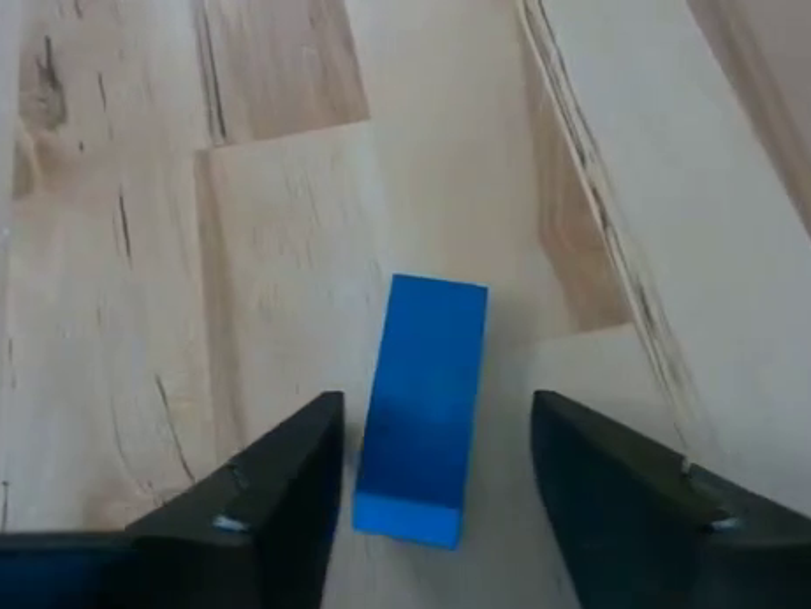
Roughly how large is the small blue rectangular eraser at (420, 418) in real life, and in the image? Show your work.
Physical size: about 4.4 cm
Edge pixels: (403, 538), (440, 280)
Size in pixels = sqrt((440 - 403)^2 + (538 - 280)^2) = 261 px
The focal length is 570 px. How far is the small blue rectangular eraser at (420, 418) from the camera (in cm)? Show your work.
Depth = focal length * physical size / size in pixels = 570 * 4.4 / 261 = 9.6 cm
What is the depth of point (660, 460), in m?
0.076
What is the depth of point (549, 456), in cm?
9.7
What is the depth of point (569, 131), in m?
0.133
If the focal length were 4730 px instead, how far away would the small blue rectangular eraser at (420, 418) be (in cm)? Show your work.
Depth = focal length * physical size / size in pixels = 4730 * 4.4 / 261 = 79.7 cm
